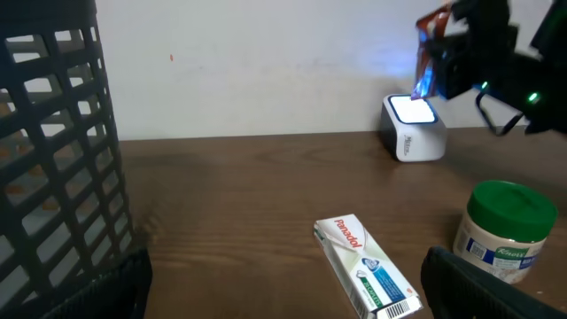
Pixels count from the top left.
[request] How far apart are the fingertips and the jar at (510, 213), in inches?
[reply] Roughly 10.2 inches.
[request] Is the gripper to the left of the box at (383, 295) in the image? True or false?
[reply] True.
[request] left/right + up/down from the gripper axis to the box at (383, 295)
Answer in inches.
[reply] 3.4 inches to the right; 5.7 inches down.
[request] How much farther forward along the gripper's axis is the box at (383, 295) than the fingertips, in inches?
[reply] Roughly 4.0 inches.
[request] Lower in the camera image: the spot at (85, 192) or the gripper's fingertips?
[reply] The gripper's fingertips.
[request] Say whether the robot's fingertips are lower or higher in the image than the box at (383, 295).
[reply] Higher.
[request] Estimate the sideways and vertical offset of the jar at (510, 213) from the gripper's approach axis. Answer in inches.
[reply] 8.0 inches to the right; 3.3 inches down.
